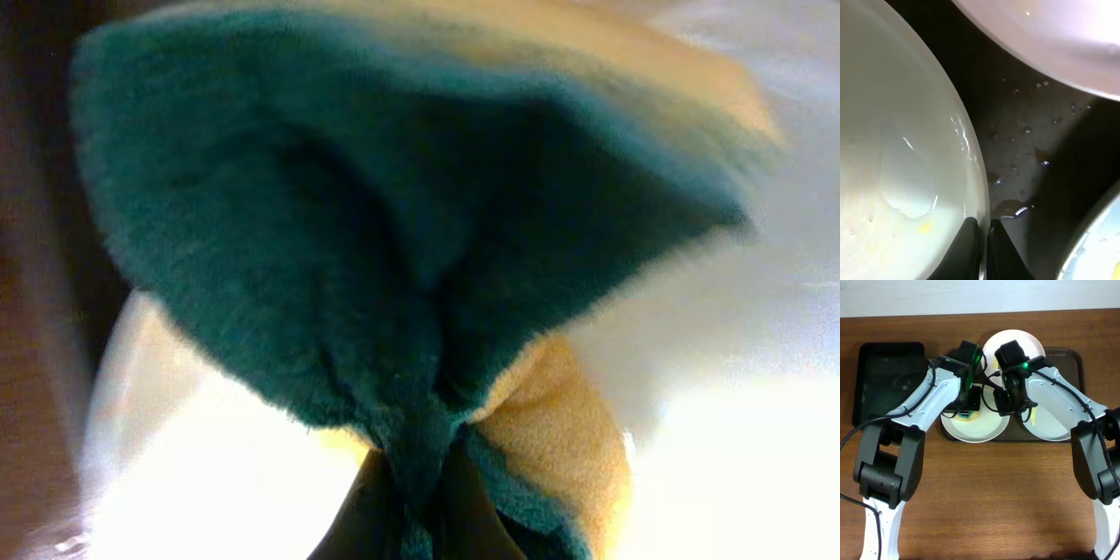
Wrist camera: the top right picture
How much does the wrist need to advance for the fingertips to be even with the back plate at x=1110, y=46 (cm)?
2.4 cm
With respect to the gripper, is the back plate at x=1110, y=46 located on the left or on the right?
right
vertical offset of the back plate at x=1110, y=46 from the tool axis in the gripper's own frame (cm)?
up 6.4 cm
